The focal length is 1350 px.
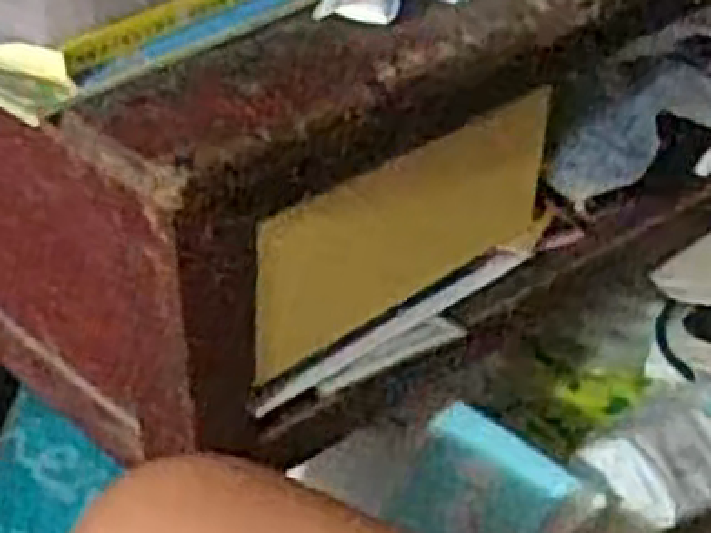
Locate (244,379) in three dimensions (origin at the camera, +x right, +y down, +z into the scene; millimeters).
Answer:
(-49, 50, 591)

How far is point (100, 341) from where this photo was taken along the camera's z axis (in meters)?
0.616

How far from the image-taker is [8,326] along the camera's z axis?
2.270 ft

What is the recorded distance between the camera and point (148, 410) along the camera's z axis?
60.5 centimetres

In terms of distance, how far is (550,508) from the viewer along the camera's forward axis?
70.0 centimetres

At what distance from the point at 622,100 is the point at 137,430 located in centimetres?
33.0

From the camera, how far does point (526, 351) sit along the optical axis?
2.943 feet

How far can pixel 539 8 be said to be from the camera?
0.605m

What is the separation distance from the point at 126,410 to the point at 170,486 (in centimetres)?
10.4

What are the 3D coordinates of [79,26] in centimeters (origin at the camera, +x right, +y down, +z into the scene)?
(-10.9, -9.4, 52.5)

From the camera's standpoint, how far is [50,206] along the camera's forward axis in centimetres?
59.3

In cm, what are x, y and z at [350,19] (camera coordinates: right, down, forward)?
(-0.3, -10.6, 58.0)

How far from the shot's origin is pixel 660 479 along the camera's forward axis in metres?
0.734

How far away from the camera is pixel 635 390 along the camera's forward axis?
2.937 feet
